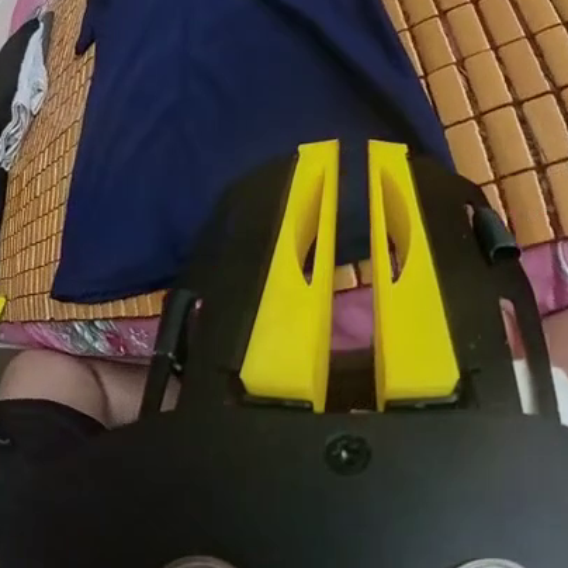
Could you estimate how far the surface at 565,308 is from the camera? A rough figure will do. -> From the lens, the surface at 565,308 is about 185 millimeters away.
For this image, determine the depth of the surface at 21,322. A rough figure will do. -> Looking through the camera, the surface at 21,322 is about 564 millimeters away.
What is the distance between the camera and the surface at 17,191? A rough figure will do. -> Judging by eye, the surface at 17,191 is 631 millimeters from the camera.
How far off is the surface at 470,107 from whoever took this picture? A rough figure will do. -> The distance between the lens and the surface at 470,107 is 177 millimeters.
